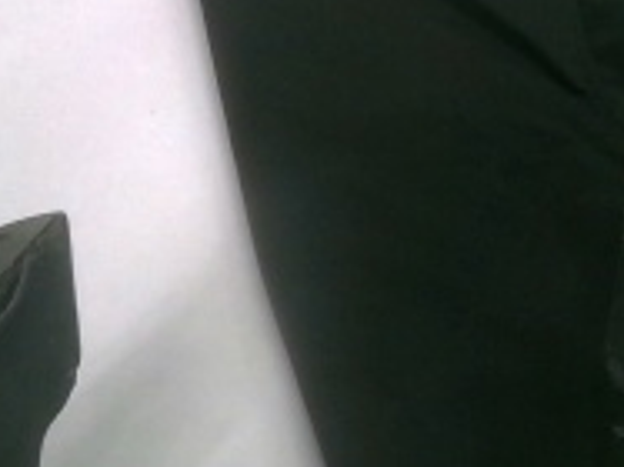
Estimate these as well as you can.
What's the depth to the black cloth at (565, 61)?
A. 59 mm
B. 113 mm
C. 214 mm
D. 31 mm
C.
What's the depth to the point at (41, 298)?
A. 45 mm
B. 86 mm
B.
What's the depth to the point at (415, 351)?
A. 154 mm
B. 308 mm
A.
